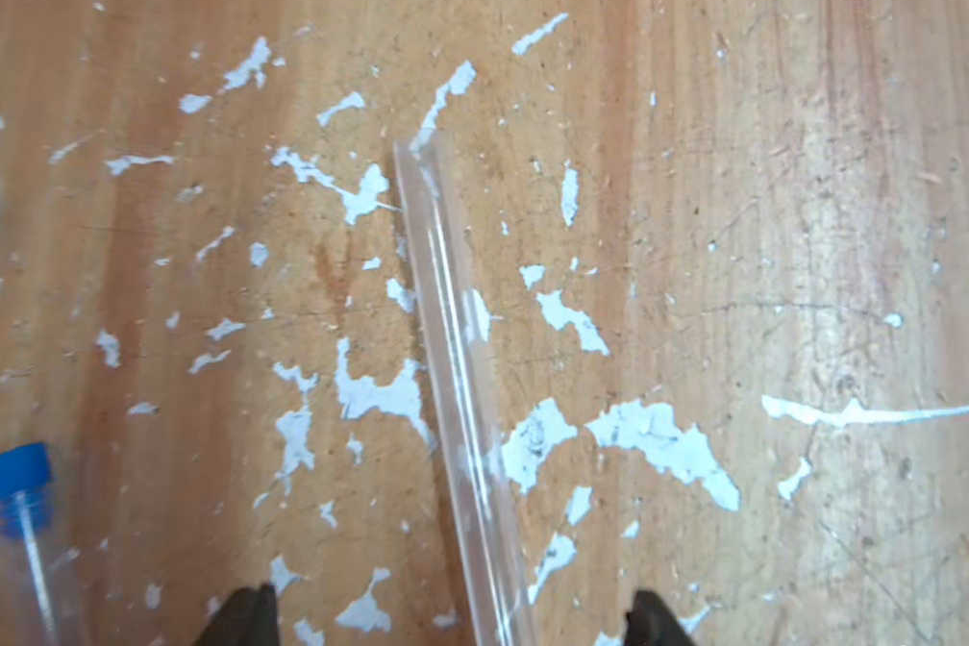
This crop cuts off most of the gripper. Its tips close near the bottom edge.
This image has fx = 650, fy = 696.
How far ahead along the tool axis is the bare test tube from the TCP, in mm? -> Moving straight along its axis, the tool tip reaches the level of the bare test tube after 62 mm.
Work out how far left or right the bare test tube is from the claw. I need it in mm. -> The arm's lateral step to align the jaws with the bare test tube is 4 mm right.
